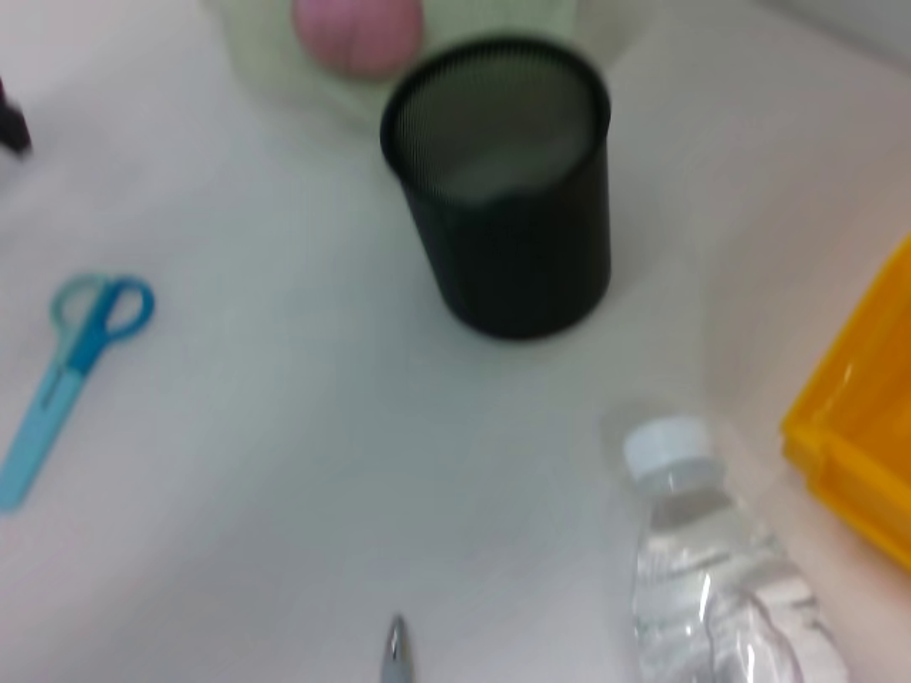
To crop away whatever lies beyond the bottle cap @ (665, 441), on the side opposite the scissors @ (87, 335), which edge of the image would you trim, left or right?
Right

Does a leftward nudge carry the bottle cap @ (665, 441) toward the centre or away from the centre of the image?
Toward the centre

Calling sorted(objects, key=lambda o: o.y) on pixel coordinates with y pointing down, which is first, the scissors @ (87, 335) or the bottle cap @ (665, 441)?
The scissors

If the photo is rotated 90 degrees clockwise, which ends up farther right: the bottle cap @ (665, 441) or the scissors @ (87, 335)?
The scissors

